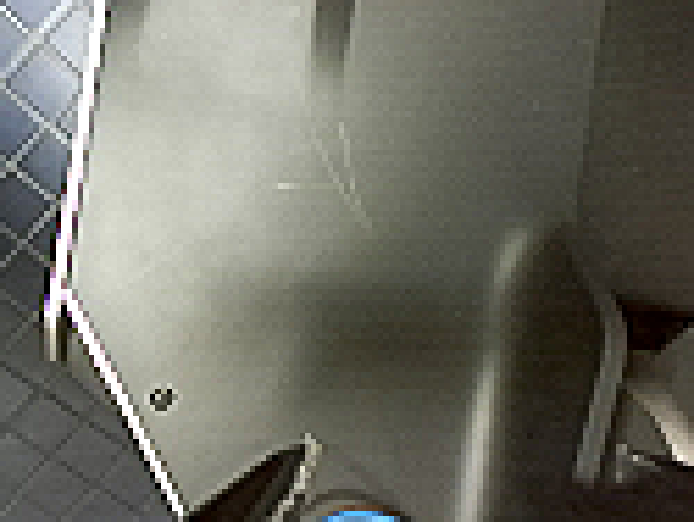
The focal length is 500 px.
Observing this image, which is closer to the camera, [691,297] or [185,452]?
[185,452]

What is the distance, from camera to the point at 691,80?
0.291 metres

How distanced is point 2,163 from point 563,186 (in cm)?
48.4

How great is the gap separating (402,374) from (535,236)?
0.296 ft

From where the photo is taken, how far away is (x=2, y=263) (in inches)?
19.03

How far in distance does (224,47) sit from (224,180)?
0.056 meters

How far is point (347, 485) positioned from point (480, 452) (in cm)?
6.3

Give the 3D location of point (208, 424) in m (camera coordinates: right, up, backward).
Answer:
(-0.059, -0.070, -0.213)

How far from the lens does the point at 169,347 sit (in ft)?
0.691

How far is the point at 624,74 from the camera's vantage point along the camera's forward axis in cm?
28.3

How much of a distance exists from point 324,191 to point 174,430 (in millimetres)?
120

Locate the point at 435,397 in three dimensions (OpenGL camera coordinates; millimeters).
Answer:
(41, -63, -227)

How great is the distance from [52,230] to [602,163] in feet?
1.554

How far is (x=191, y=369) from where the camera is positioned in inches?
8.36

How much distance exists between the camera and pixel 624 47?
0.285 m

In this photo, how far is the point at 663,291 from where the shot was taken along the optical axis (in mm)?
280

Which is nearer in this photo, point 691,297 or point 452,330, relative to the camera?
point 452,330

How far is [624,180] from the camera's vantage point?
0.278 meters

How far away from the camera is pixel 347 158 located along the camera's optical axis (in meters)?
0.224

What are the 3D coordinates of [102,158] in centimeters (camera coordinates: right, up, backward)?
(-9.8, 4.1, -20.6)
